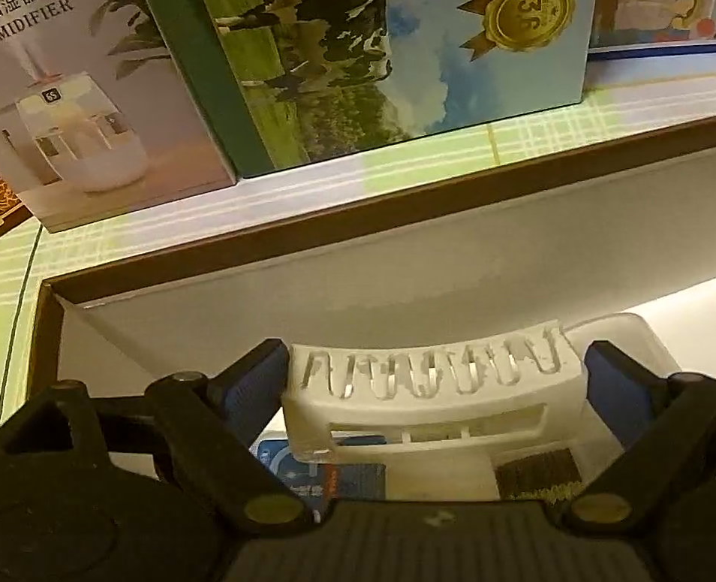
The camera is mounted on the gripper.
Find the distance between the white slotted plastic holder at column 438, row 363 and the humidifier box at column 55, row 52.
Approx. 8.3 inches.
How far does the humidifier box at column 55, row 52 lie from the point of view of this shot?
Approx. 8.2 inches.
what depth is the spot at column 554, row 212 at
Approx. 5.9 inches.
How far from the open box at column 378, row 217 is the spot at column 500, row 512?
Approx. 3.6 inches.
